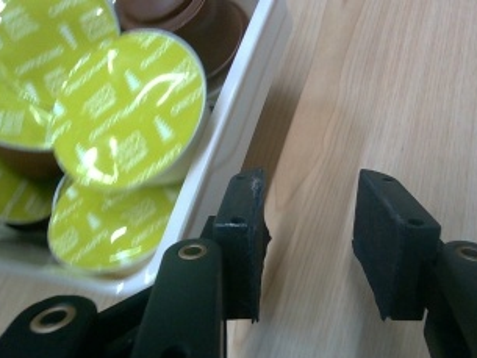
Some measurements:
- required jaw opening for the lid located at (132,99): 5.7cm
